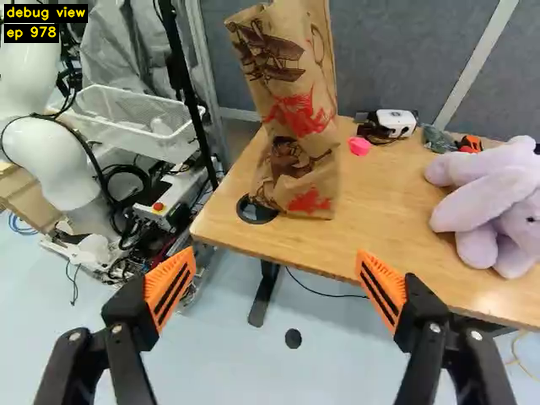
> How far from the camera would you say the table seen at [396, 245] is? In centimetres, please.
about 37.6 cm
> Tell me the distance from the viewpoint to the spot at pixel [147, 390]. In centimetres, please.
about 7.9 cm
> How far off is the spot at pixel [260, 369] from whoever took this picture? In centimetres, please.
about 79.3 cm
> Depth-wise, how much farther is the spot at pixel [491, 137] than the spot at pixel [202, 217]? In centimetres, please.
about 25.5 cm
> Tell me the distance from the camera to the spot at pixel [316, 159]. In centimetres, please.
about 33.1 cm
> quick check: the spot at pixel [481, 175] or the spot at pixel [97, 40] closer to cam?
the spot at pixel [481, 175]
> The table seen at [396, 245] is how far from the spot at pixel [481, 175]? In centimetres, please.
about 20.9 cm
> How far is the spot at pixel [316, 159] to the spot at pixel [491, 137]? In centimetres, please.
about 75.7 cm
